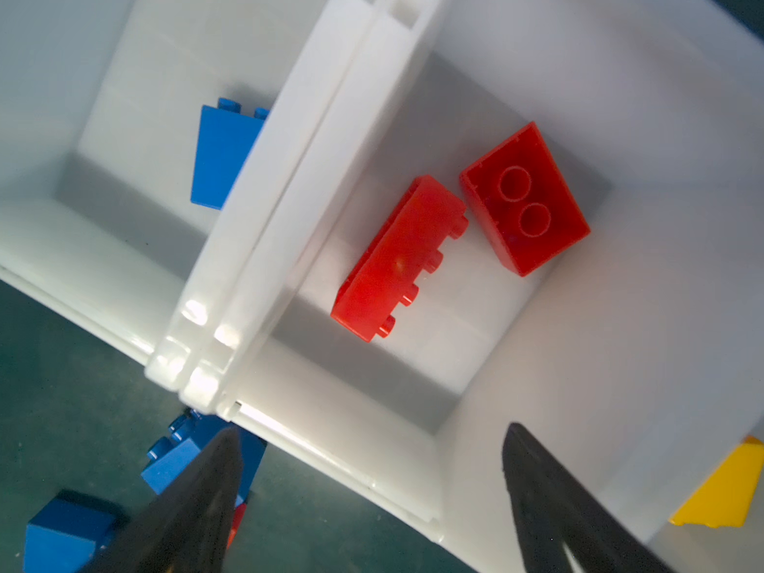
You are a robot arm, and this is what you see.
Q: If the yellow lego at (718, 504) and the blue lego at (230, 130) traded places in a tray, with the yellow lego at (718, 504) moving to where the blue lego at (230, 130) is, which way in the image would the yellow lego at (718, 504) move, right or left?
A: Left.
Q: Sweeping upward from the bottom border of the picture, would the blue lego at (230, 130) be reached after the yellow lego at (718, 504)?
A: Yes.
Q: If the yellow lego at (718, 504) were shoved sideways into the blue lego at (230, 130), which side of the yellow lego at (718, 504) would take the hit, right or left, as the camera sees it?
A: Left.
